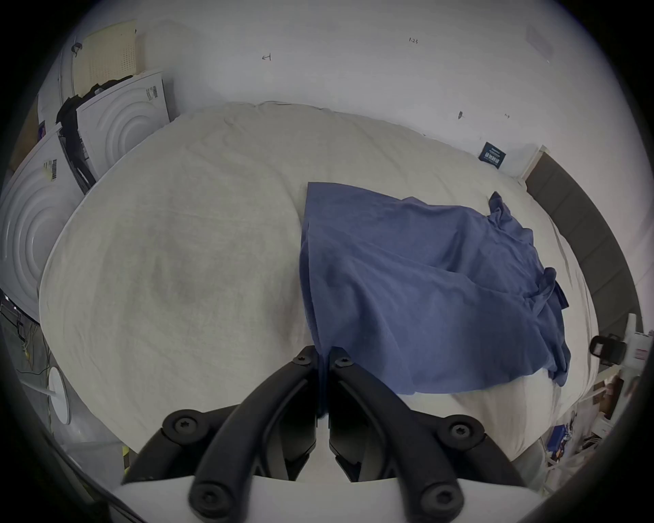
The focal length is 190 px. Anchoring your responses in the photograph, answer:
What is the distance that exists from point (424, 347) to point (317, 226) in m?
0.201

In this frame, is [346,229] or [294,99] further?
[294,99]

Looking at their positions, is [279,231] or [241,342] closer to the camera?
[241,342]

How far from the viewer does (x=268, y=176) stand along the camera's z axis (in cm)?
31.6

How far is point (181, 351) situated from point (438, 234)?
0.404 metres

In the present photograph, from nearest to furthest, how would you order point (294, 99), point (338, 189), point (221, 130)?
point (338, 189) < point (221, 130) < point (294, 99)

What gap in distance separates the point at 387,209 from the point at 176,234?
33.4cm

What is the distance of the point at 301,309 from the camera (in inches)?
7.97

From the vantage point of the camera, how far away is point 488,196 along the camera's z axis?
0.449 metres

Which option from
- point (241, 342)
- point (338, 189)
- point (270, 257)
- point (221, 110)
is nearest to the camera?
point (241, 342)

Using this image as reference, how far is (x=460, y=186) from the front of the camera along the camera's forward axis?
0.432m

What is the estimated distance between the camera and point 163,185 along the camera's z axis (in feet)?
0.931

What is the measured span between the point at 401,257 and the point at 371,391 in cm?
20.8

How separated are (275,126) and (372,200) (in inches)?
16.71

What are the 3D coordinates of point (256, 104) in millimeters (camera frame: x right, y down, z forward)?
(-358, -804, 724)

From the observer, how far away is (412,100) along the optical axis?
0.648 metres

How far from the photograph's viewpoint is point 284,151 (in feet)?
1.248

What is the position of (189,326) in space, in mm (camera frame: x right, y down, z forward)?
(-153, 71, 173)

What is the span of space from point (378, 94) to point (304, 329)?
1.005 m

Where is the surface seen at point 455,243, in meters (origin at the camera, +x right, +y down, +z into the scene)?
(0.228, -0.033, 0.295)

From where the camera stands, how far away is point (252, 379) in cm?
15.8

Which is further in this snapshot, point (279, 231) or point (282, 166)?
point (282, 166)

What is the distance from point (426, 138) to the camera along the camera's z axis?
26.59 inches
